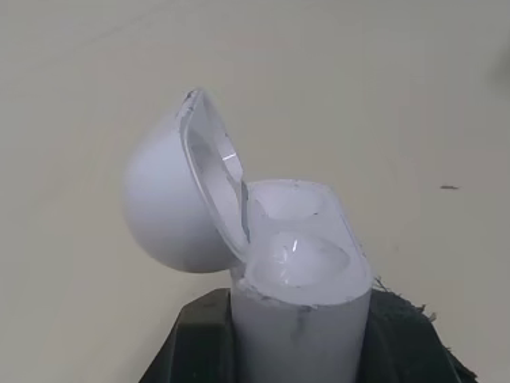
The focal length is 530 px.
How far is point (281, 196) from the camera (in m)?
0.093
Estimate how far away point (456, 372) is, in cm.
6.8
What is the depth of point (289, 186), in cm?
9.6
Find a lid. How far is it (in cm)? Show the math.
Location: (185, 189)
Opposite edges: (182, 102), (187, 271)
Size in the image = sqrt((187 - 182)**2 + (271 - 102)**2) = 169 px
Physical size ~ 2.6 cm
Distance from the camera = focal length * physical size / size in the image = 530 * 2.6 / 169 = 8.2 cm
